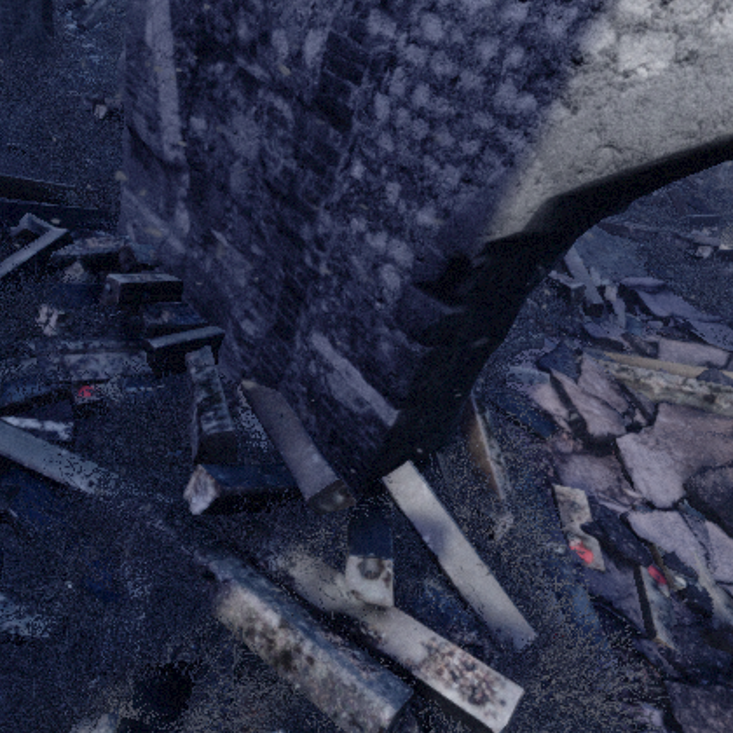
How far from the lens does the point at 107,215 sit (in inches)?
194

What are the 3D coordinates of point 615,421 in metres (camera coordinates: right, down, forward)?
(2.11, 0.48, 5.01)

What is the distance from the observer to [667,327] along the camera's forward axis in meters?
7.04

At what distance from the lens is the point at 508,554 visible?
3202 mm

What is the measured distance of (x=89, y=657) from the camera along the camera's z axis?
7.63 ft

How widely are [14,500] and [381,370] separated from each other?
202 cm

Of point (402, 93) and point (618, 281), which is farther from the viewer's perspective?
point (618, 281)

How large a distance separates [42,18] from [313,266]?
7544 mm

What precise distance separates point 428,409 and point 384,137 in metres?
1.37

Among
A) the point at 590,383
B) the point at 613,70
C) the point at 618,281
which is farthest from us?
the point at 618,281

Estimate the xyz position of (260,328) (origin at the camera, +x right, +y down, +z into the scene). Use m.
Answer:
(-0.70, -0.24, 3.61)

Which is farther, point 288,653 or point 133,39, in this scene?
point 133,39

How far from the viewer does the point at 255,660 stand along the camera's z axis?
2.36m

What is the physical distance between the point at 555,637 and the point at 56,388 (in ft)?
10.8

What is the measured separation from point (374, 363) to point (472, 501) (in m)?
1.35

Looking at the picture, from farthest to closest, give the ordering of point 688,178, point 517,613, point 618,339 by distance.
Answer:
1. point 688,178
2. point 618,339
3. point 517,613

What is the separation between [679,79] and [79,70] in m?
8.43

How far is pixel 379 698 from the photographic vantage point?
2.20 meters

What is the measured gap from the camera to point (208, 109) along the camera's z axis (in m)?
3.44

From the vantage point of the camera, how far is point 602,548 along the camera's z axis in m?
3.97

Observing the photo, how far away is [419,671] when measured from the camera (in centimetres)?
244

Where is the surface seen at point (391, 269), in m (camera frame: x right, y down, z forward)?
(0.10, -0.44, 2.60)
